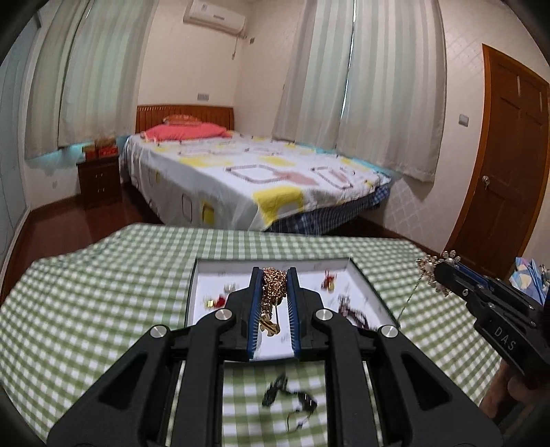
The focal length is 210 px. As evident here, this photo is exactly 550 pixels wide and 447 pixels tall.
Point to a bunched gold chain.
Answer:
(273, 292)

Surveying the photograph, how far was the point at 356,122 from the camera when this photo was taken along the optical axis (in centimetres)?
159.2

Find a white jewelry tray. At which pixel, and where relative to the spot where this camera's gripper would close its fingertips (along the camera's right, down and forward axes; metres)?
[309,280], offset (0.071, 0.084, 0.286)

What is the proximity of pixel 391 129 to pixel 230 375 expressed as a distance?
1786mm

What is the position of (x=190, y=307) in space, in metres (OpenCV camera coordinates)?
(-0.129, 0.129, 0.285)

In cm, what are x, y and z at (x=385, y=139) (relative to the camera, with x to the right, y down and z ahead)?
(88.3, -66.1, 143.7)

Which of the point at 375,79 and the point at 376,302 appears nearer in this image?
the point at 376,302

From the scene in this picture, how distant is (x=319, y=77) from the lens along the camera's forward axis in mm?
1665

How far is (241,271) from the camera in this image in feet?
1.330

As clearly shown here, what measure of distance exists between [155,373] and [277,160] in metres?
1.217

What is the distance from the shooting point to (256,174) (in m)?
0.832

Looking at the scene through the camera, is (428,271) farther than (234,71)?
No

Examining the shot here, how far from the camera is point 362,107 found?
1.506 meters

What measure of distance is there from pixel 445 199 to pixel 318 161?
43.83 inches

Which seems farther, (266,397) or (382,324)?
(382,324)

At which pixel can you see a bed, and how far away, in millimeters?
(258,172), 861 millimeters

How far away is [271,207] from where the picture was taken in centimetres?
64.0

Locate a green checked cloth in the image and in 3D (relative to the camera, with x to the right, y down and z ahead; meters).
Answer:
[103, 292], at (-0.319, 0.131, 0.281)

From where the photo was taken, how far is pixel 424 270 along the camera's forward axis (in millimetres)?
158

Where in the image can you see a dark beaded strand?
[356, 315]

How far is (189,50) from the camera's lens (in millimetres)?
1797

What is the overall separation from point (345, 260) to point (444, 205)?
1.517 meters
